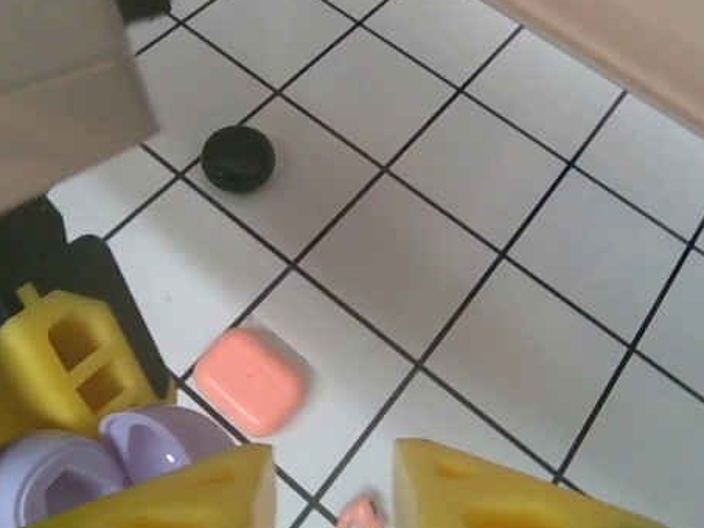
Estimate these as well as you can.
Tell me the distance from the camera to pixel (333, 455).
Answer: 13.5 in
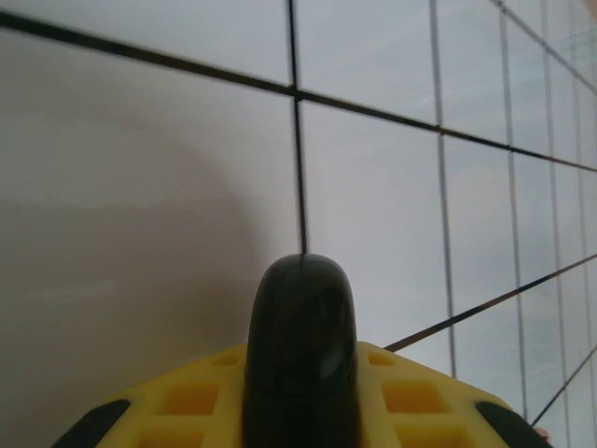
Tell me the distance from the camera to pixel (58, 222).
Answer: 3.2 in
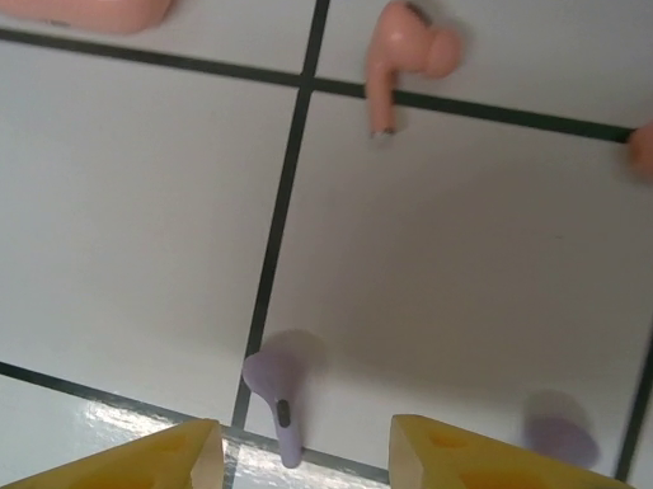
Tell me the distance from the camera to pixel (233, 427).
Answer: 5.5 in
